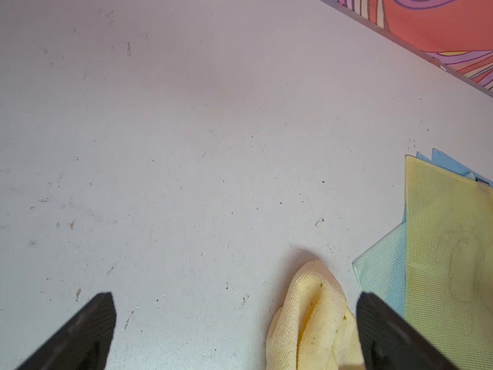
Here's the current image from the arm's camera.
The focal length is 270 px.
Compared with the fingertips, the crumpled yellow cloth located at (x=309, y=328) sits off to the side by 8.9cm right.
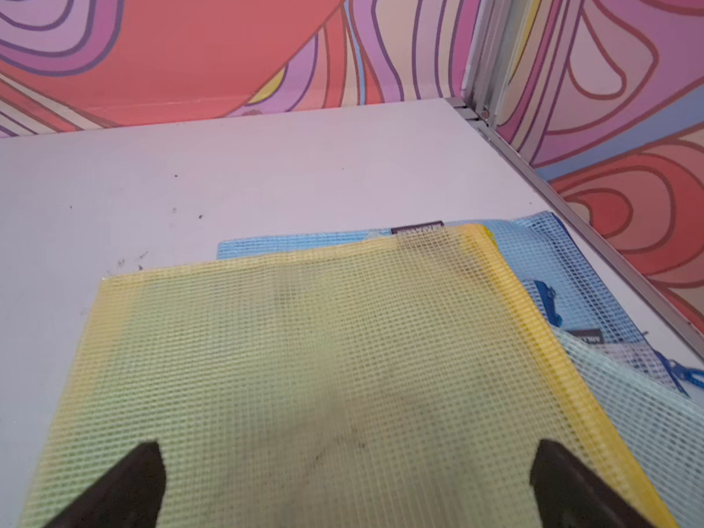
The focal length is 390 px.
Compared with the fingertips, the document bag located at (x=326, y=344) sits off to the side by 2.1cm left.
